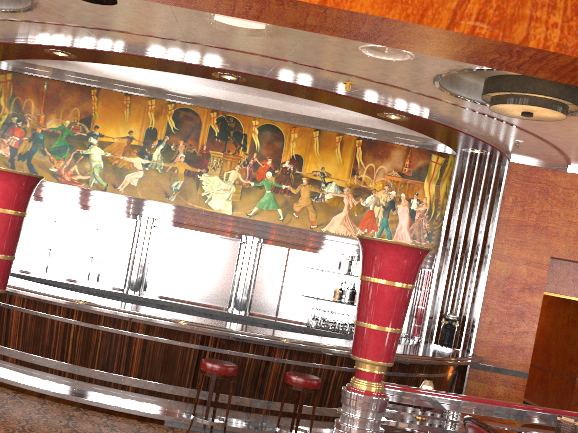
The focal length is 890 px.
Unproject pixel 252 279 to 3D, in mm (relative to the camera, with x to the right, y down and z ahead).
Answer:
(-484, 833, 11702)

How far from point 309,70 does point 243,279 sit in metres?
3.93

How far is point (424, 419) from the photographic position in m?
5.90

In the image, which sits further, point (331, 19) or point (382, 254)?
point (382, 254)

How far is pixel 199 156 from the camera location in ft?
38.1

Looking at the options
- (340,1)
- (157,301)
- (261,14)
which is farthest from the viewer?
(157,301)

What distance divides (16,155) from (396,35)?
9890 millimetres

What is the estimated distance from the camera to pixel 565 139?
9.81 metres

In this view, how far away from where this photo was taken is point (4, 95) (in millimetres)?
11373

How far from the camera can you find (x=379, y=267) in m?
4.41

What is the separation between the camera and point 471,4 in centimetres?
215

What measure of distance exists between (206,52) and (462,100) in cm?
248

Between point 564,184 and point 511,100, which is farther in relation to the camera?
point 564,184

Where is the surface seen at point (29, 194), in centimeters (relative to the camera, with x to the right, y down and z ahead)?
(-130, -11, 436)

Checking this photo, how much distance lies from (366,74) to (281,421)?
355 cm

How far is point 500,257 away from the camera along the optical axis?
461 inches

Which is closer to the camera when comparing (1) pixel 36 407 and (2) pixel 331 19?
(2) pixel 331 19

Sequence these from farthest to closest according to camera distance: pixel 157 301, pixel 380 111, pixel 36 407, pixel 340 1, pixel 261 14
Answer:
pixel 157 301
pixel 380 111
pixel 36 407
pixel 261 14
pixel 340 1

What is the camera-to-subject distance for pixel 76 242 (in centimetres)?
1163

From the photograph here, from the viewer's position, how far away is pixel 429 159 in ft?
39.1

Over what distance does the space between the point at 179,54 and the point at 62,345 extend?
3129 mm

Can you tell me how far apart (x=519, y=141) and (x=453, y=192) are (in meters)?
1.61

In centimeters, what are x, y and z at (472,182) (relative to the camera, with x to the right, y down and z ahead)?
(236, -43, 1178)
